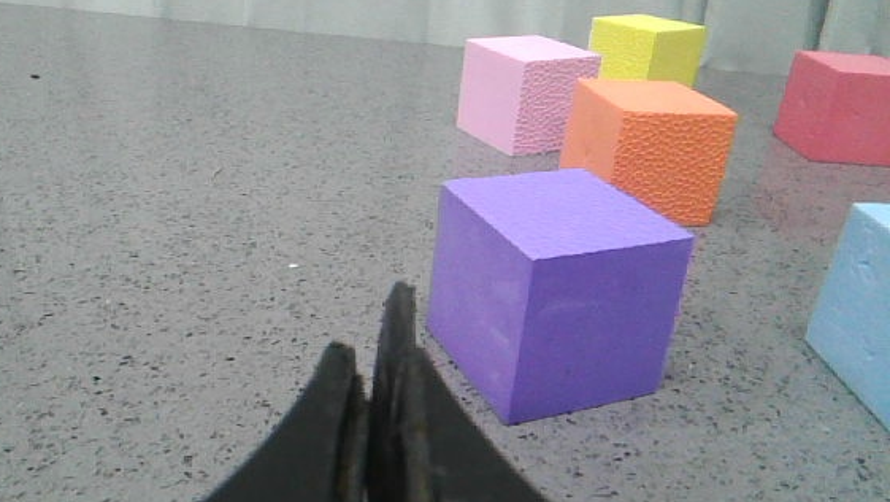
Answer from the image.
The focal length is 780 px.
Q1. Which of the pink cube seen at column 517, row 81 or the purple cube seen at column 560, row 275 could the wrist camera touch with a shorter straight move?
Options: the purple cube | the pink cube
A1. the purple cube

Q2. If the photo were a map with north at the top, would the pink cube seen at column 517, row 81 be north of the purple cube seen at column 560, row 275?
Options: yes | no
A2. yes

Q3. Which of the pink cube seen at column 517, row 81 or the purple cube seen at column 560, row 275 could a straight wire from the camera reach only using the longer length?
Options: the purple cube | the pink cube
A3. the pink cube

